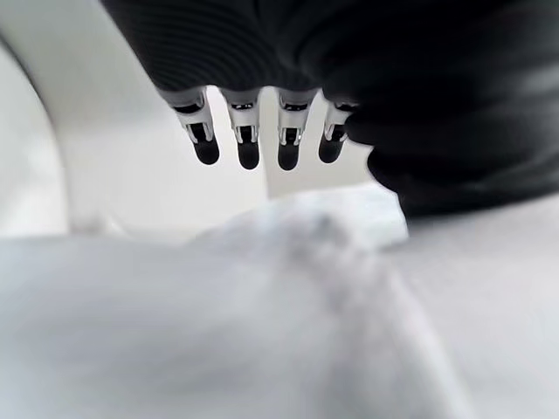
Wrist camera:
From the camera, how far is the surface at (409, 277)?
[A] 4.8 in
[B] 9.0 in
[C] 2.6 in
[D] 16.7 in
A

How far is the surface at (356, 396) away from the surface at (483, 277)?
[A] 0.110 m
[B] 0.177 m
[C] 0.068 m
C

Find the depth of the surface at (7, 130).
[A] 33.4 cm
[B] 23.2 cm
A

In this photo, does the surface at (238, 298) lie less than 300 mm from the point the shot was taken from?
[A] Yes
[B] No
A

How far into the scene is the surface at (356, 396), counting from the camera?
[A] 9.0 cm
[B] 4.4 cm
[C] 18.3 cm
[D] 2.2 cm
A

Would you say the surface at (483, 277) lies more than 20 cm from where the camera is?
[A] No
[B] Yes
A

